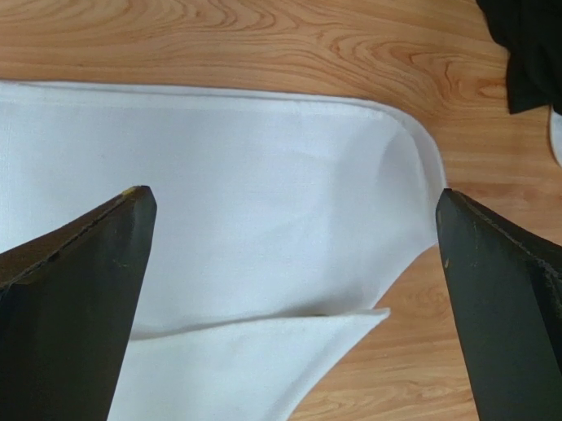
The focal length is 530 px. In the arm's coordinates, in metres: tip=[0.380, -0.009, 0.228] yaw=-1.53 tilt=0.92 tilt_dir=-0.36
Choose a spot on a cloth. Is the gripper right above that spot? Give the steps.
Cloth: at (295, 179)
Where the gripper would land: (144, 145)
Offset right in the image ≈ 0.112 m
Offset up in the image ≈ -0.028 m
Image right, in the arm's axes = (cos(yaw), sin(yaw)) = (cos(-1.53), sin(-1.53)) = (0.041, -0.999)
Image up, in the arm's axes = (-sin(yaw), cos(yaw)) = (0.999, 0.041)
Move = offset right * image right + offset up * image up = 0.112 * (0.041, -0.999) + (-0.028) * (0.999, 0.041) = (-0.023, -0.113) m
New position = tip + move = (0.380, -0.009) + (-0.023, -0.113) = (0.357, -0.122) m
Length of the move = sqrt((-0.023)^2 + (-0.113)^2) = 0.115 m
Lined up (within 0.02 m)? 0.115 >= 0.02, so no
